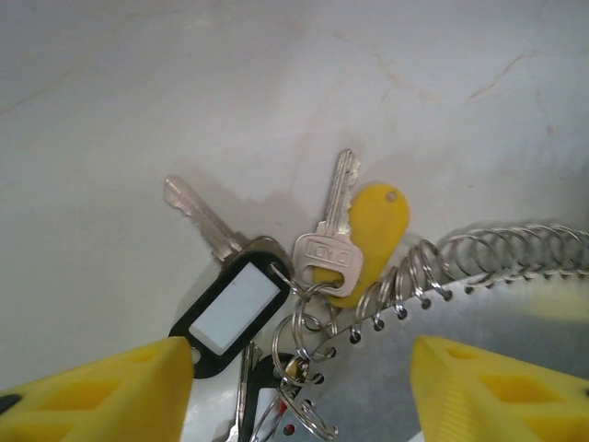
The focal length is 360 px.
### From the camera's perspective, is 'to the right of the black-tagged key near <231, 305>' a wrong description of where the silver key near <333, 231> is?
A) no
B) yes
A

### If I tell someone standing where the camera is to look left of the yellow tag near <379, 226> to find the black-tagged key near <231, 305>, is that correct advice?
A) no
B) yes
B

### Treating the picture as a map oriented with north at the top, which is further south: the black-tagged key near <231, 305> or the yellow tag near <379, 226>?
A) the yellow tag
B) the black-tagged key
B

